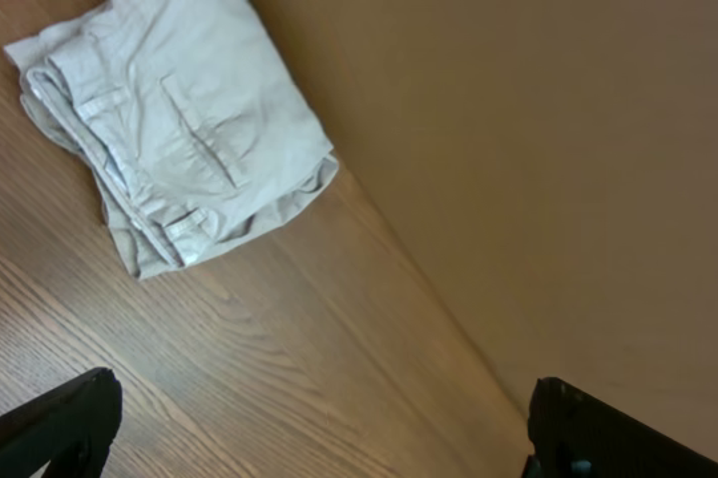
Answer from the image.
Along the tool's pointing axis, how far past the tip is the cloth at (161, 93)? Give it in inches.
14.5 in
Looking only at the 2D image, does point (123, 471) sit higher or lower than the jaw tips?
lower
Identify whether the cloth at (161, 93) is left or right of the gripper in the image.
left
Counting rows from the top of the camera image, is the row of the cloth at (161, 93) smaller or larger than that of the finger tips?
smaller
